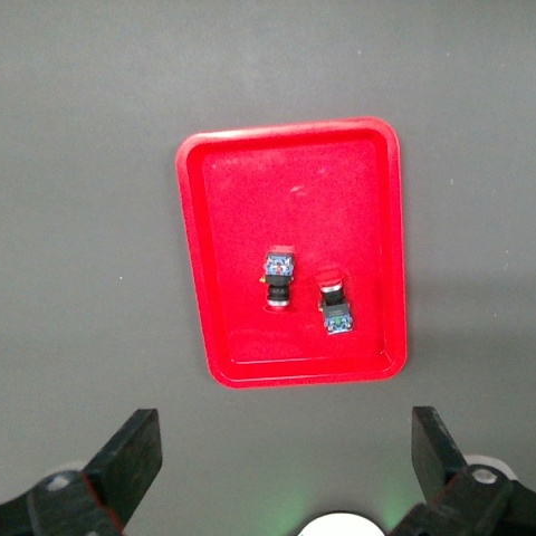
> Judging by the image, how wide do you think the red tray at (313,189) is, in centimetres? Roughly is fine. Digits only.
27
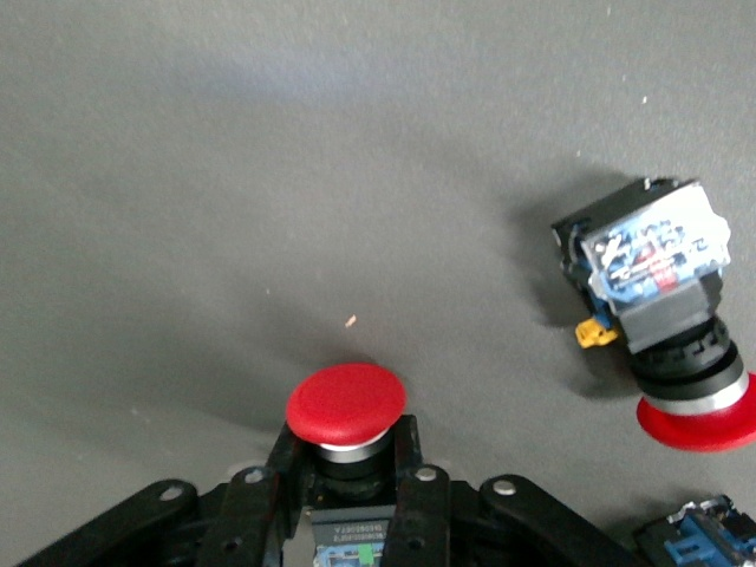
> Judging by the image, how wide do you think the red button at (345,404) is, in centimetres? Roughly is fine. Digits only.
4
